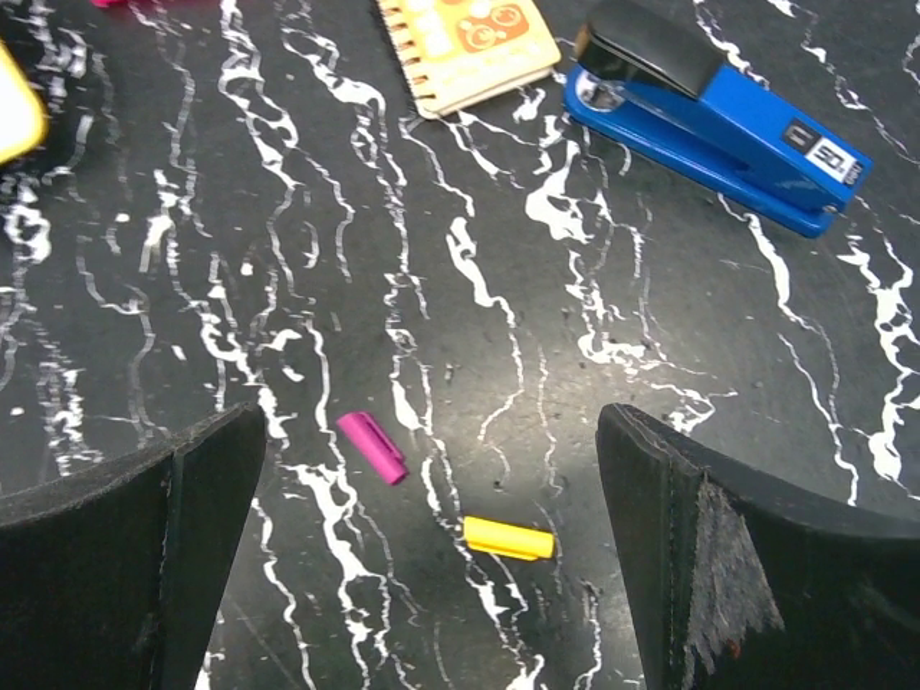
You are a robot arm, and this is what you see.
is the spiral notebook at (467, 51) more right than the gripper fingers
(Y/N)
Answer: Y
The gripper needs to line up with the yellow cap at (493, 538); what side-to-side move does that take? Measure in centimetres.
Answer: Approximately 2.4 cm right.
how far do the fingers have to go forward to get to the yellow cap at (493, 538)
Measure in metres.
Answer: I'd say 0.017 m.
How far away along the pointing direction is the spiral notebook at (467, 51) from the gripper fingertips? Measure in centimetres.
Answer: Around 24.6 cm to go.
